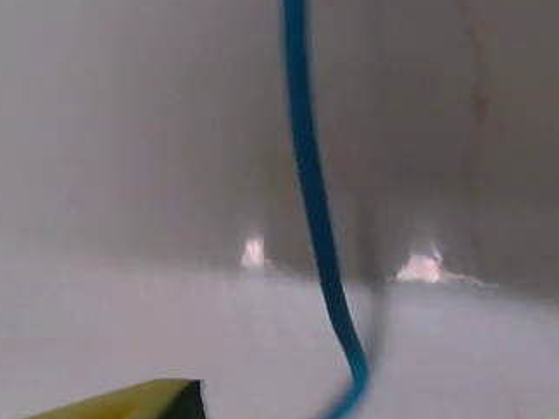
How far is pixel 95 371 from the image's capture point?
0.14 meters

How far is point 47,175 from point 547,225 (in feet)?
0.27

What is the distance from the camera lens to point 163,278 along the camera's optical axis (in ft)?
0.40

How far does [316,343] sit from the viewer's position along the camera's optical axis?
4.61 inches

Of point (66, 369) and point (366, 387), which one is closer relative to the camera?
point (366, 387)

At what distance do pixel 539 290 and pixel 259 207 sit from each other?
4.5 centimetres

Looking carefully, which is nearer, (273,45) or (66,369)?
(273,45)

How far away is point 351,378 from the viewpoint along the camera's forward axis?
11.8cm

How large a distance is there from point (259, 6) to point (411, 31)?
2.2 centimetres

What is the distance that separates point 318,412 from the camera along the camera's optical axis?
4.84 inches

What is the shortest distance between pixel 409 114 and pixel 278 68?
20 mm

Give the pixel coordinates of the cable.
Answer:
(306, 104)

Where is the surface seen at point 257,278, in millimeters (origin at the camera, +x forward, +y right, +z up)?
(116, -3, -11)

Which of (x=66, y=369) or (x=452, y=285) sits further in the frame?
(x=66, y=369)

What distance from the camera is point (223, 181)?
0.11 metres

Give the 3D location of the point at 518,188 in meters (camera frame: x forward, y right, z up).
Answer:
(0.094, 0.034, 0.003)

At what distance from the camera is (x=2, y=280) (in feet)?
0.44

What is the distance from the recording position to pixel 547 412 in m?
0.11
